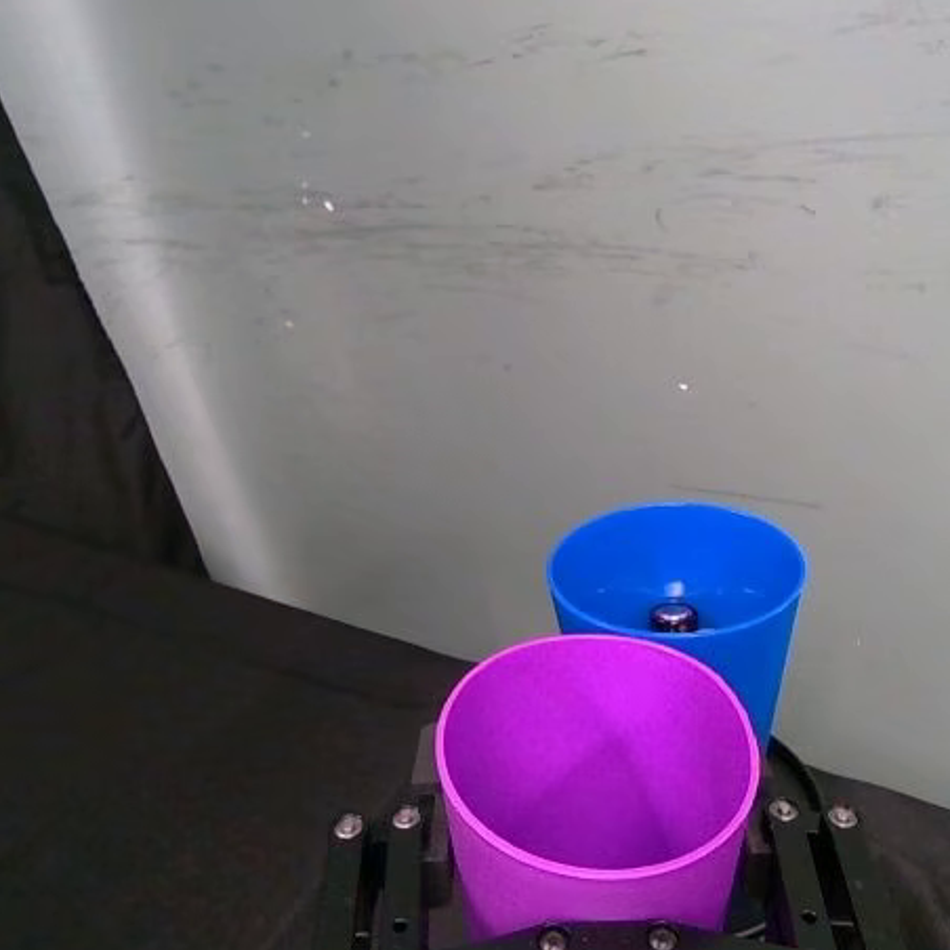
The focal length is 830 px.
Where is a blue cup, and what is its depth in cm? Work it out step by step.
Location: (713, 560)
Edge pixels: (580, 526), (787, 647)
Size in pixels = √((787 − 580)² + (647 − 526)²) = 240 px
Physical size ≈ 6.5 cm
Depth = focal length × physical size ÷ size in pixels = 830 × 6.5 ÷ 240 = 22.5 cm
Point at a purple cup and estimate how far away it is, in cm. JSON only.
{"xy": [597, 755], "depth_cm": 14.8}
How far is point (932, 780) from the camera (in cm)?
70.9
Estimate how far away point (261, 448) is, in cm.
93.4
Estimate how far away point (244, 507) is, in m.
1.013
